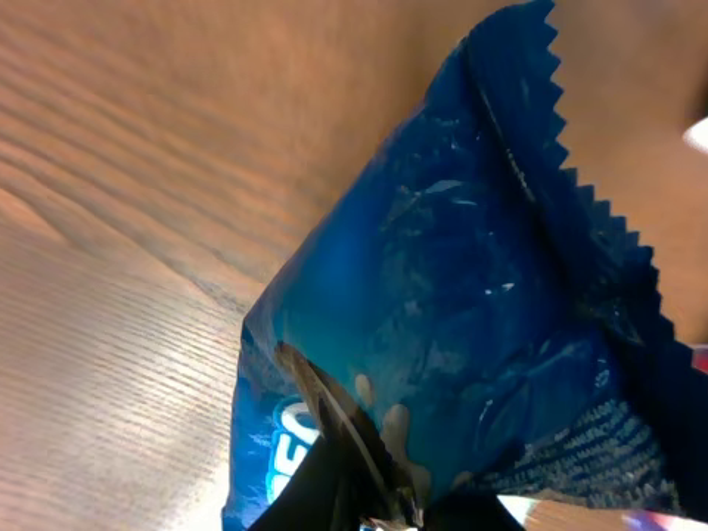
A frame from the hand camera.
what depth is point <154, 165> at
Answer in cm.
It's roughly 23.9 cm from the lens.
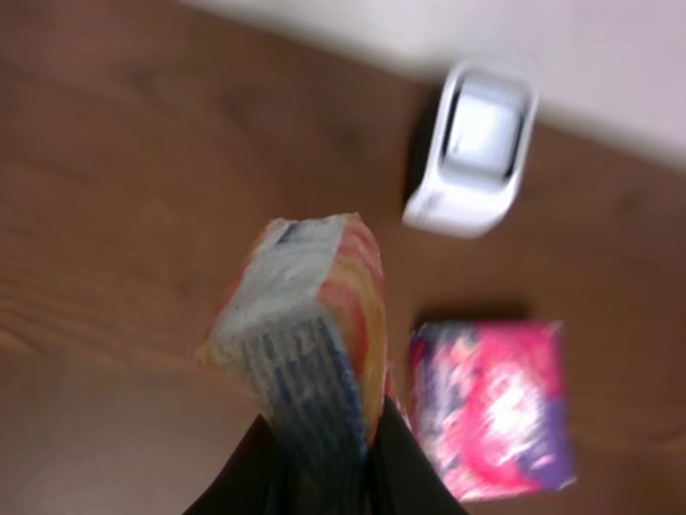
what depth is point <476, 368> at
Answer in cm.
It's roughly 36.9 cm from the lens.
